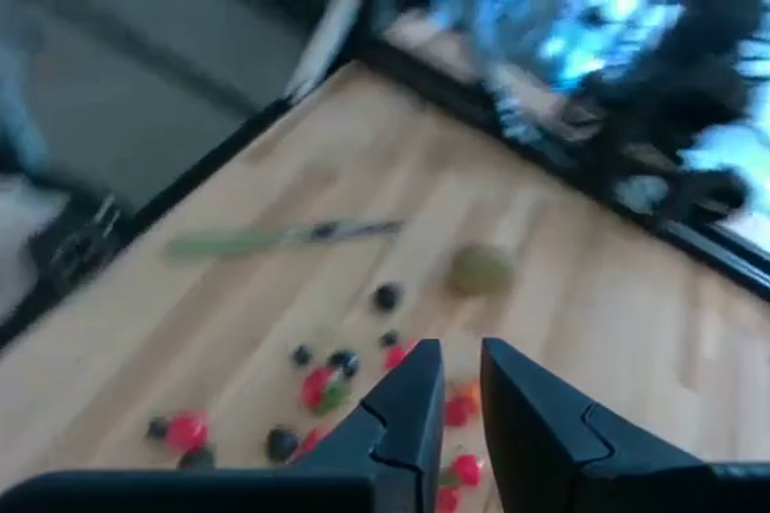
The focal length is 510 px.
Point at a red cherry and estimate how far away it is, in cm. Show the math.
Location: (187, 424)
Edges: (167, 432), (207, 432)
Span in pixels = 207 − 167 = 40 px
Real span ≈ 2.6 cm
Distance from the camera = focal length × real span / span in pixels = 510 × 2.6 / 40 = 33.1 cm
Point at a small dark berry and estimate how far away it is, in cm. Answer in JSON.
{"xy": [281, 440], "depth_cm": 36.6}
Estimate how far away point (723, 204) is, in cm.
44.8
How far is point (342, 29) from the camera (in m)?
0.606
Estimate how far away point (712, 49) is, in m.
0.419
